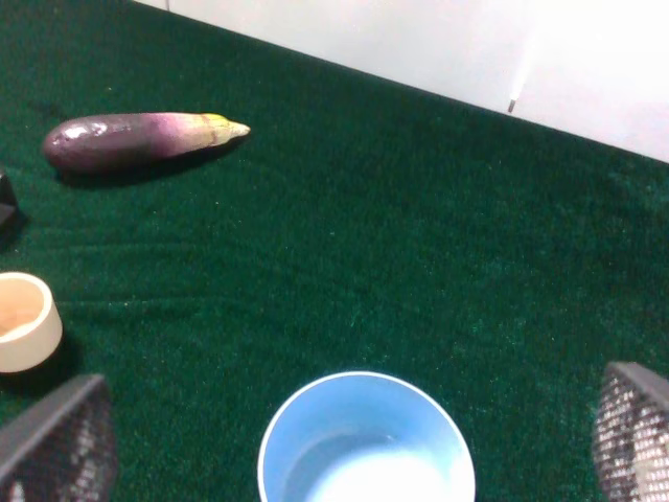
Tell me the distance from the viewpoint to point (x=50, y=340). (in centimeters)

About 42 cm.

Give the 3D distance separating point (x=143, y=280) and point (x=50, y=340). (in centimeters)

It comes to 8 cm.

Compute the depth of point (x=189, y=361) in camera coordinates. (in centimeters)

Looks like 43 cm.

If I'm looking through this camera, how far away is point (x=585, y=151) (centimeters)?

It's about 63 cm away.

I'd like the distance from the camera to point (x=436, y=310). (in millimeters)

About 482 mm from the camera.

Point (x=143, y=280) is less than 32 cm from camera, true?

No.

